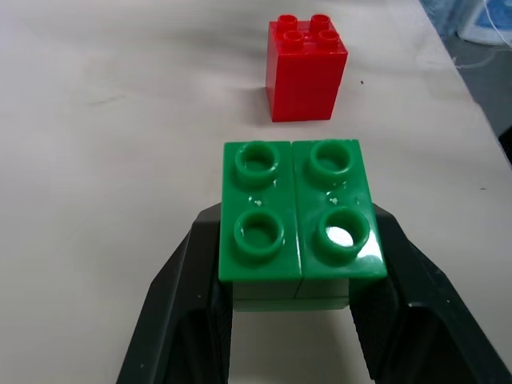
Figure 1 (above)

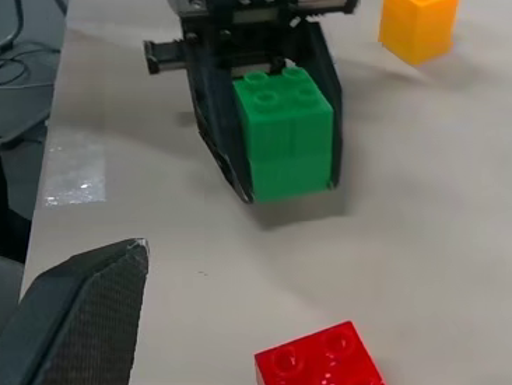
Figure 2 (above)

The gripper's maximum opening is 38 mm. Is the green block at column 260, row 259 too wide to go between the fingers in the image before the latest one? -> No
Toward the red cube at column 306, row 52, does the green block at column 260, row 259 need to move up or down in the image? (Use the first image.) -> Up
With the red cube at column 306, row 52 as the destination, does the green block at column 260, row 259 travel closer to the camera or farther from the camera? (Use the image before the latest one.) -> Farther
